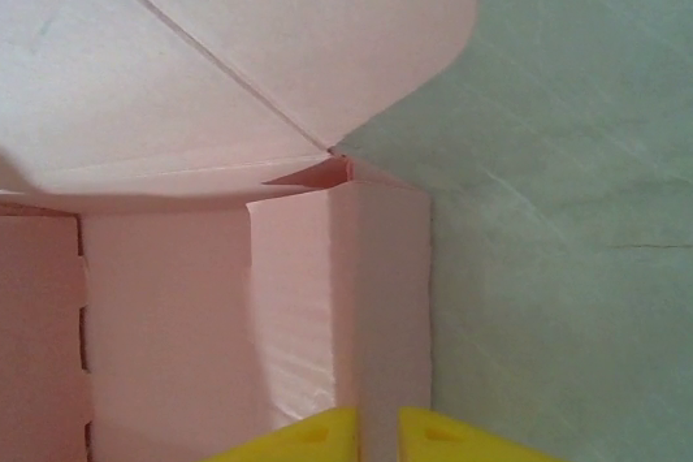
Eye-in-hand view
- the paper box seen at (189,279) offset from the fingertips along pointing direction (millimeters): 79
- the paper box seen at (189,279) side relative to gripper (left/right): left
